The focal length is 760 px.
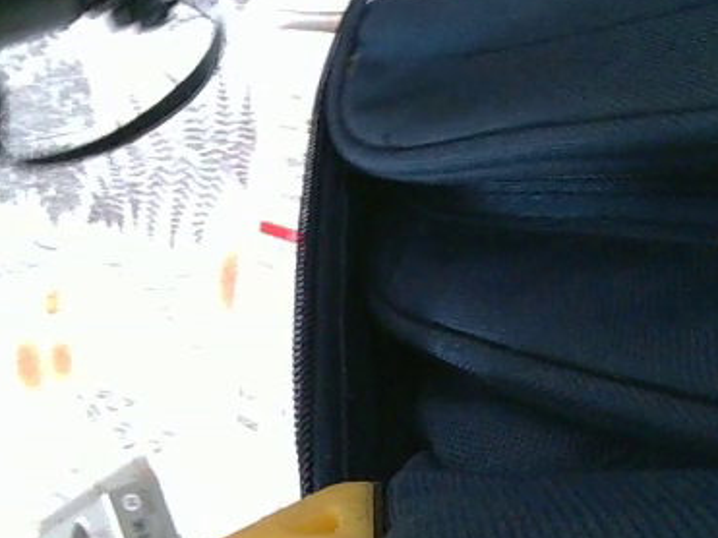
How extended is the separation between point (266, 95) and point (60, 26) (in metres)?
0.172

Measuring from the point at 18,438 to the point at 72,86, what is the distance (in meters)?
0.245

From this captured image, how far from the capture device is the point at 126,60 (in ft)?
1.403

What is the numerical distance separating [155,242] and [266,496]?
0.491 ft

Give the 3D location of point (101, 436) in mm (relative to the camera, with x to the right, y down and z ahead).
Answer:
(-157, 102, 467)

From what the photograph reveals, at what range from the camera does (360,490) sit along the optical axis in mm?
88

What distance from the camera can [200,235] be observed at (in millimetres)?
399

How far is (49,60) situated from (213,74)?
15.9cm

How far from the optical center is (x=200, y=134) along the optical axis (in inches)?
15.50

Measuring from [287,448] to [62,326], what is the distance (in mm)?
198

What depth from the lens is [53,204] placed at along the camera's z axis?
1.585 ft

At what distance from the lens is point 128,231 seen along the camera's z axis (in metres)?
0.437

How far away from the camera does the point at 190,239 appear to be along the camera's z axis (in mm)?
404

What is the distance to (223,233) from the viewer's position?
0.388 meters

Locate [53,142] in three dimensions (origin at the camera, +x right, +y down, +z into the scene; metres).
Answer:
(-0.194, -0.081, 0.478)

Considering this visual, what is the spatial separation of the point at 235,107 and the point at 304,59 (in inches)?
1.99

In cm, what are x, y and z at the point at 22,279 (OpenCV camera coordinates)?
(-22.7, 0.7, 51.2)

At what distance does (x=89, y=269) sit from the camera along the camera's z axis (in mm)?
463
